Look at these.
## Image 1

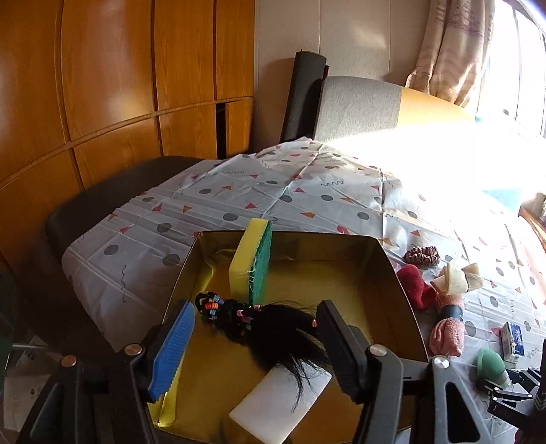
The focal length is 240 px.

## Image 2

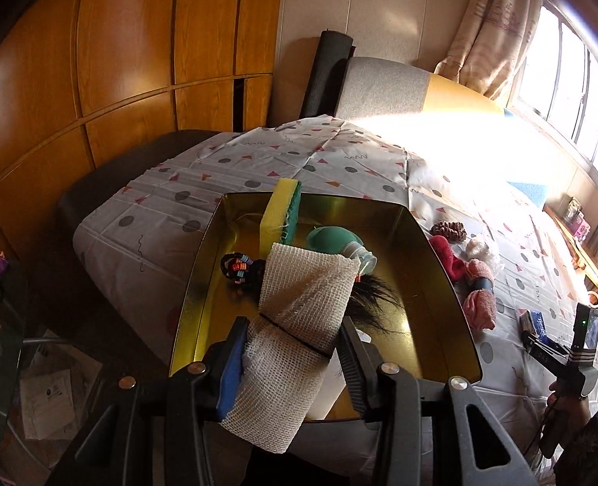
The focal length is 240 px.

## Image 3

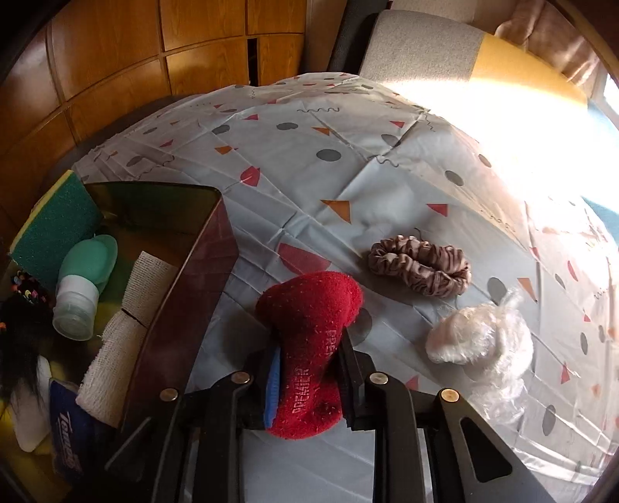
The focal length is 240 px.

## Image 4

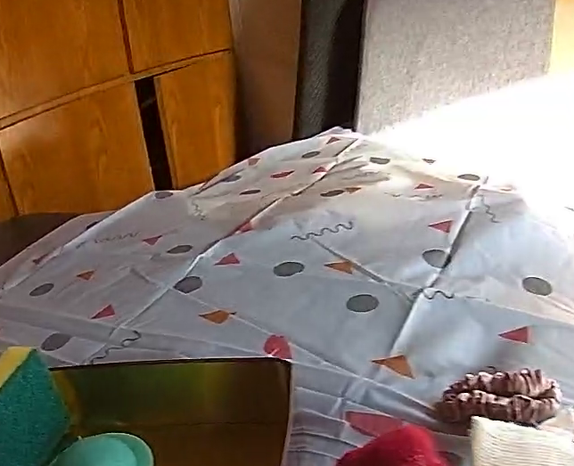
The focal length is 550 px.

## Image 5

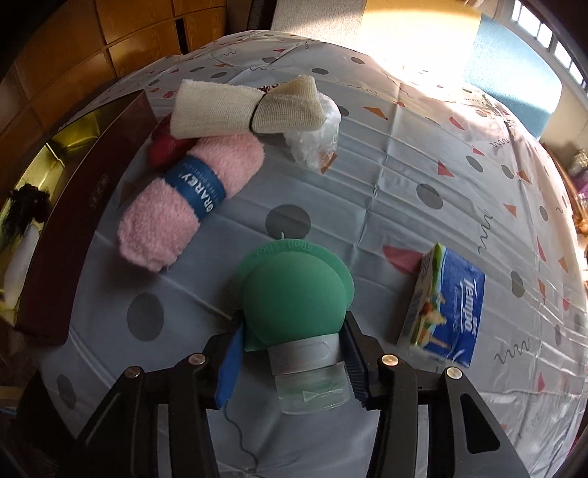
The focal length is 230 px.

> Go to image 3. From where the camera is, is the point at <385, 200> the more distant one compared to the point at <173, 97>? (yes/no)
no
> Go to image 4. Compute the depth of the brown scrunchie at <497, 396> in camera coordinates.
That's 12.7 inches.
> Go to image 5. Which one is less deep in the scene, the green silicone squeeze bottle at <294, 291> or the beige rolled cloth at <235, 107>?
The green silicone squeeze bottle is nearer the lens.
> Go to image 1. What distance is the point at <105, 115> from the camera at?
About 23.9 inches from the camera.
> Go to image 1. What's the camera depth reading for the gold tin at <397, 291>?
About 10.5 inches.
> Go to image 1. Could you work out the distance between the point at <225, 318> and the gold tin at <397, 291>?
About 8.7 inches.
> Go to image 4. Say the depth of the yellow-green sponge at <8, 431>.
Depth: 11.7 inches.
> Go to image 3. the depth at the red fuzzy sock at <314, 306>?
Approximately 4.1 inches.
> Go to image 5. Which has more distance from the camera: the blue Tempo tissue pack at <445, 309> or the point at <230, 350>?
The farther one is the blue Tempo tissue pack at <445, 309>.
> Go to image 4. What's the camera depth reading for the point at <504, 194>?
Around 25.2 inches.
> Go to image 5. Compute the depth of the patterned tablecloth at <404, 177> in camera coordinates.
About 7.3 inches.
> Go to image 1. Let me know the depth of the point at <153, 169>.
It's roughly 28.0 inches from the lens.
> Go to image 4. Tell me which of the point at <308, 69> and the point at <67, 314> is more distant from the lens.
The more distant is the point at <308, 69>.
